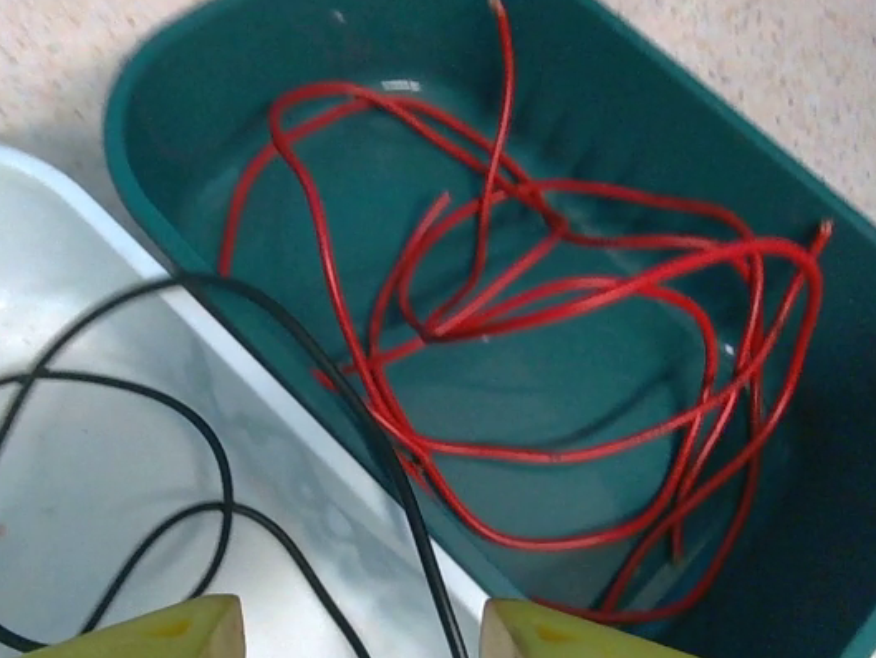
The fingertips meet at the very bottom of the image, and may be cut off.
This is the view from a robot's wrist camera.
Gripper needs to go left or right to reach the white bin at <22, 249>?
left
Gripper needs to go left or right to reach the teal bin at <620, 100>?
right
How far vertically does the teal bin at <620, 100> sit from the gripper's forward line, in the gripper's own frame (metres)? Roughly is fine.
0.06 up
